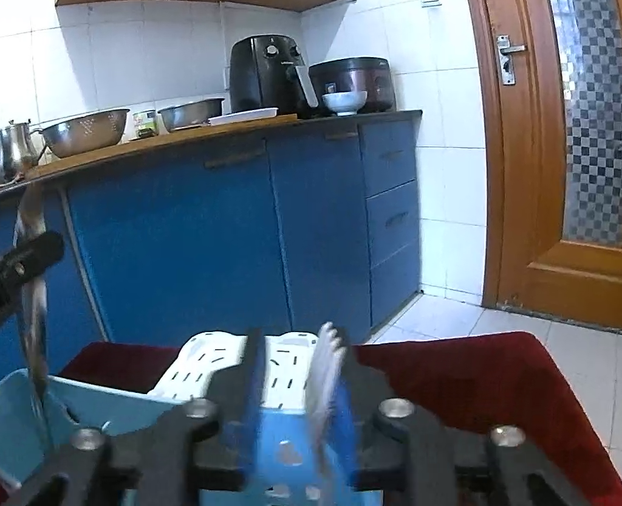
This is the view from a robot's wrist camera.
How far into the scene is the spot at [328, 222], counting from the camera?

About 1.052 m.

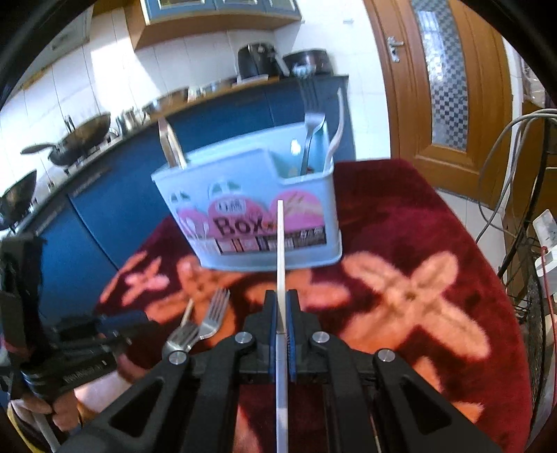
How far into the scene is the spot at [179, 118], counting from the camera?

About 0.572 m.

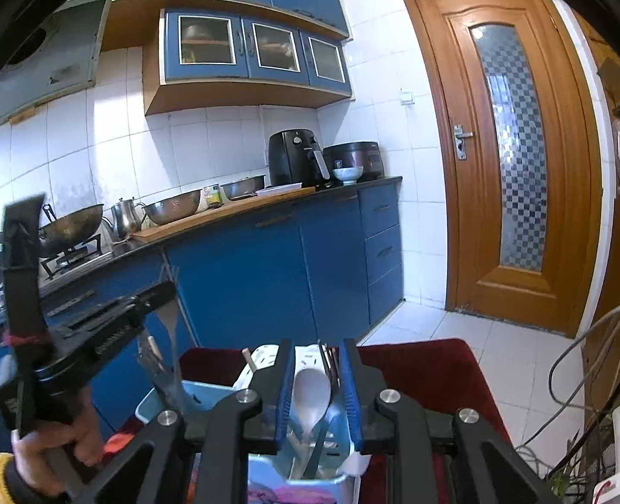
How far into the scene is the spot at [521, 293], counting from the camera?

About 1.046 m.

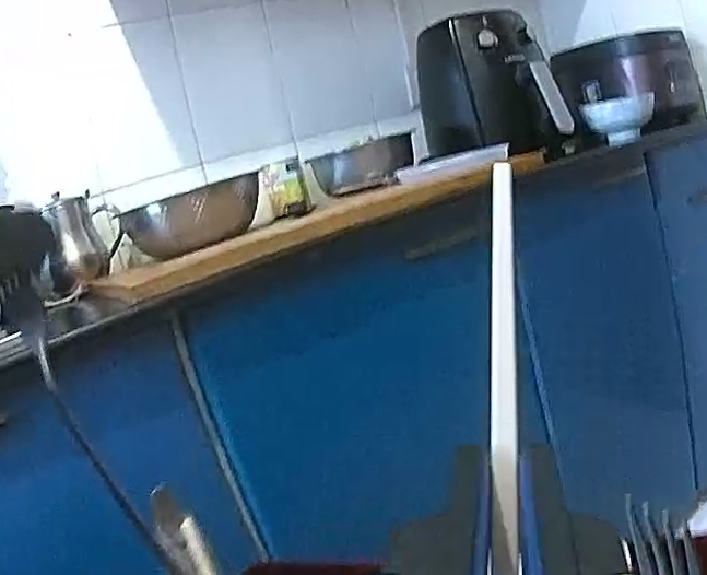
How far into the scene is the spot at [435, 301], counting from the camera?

About 0.862 m.

